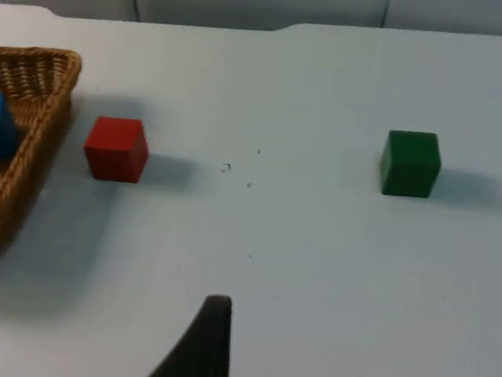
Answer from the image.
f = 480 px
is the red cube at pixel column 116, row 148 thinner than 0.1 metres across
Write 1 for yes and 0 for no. 1
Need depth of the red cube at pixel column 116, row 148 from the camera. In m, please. approx. 0.495 metres
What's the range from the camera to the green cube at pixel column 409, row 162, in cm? approx. 47.7 centimetres
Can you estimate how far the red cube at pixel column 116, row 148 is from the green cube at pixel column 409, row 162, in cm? approx. 29.7 centimetres
